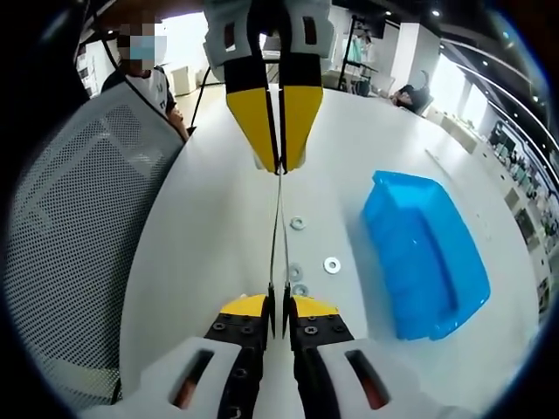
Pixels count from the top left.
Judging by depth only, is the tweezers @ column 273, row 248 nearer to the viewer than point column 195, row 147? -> Yes
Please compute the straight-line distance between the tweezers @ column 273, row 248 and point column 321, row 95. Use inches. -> 5.0 inches
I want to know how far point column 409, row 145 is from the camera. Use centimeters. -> 36.6 centimeters
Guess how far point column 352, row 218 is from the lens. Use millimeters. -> 196 millimeters
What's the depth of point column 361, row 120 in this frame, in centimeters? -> 41.5 centimeters
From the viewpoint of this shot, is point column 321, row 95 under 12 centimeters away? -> Yes
